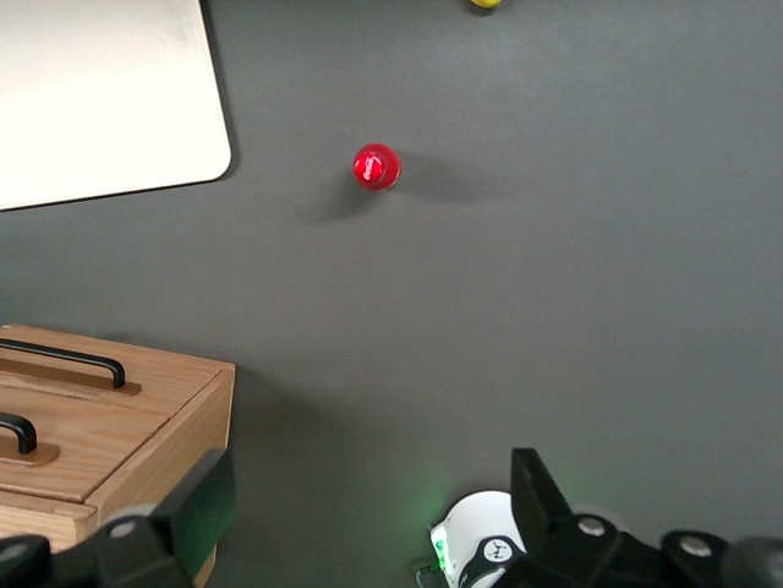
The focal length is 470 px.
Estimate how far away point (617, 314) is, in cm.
68.0
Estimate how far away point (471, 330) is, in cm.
68.6
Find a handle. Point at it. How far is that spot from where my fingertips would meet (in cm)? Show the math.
Where the fingertips would meet: at (367, 456), depth ≈ 15.5 cm
Handle: at (17, 423), depth ≈ 43.1 cm
Forward = object depth − fingertip depth = 43.1 − 15.5 = 27.6 cm
Right of the fingertips ≈ -34.0 cm
Down from the fingertips ≈ 6.5 cm
Straight-line distance = √(forward² + right² + down²) = √(27.6² + (-34.0)² + 6.5²) = 44.3 cm
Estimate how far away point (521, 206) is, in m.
0.644
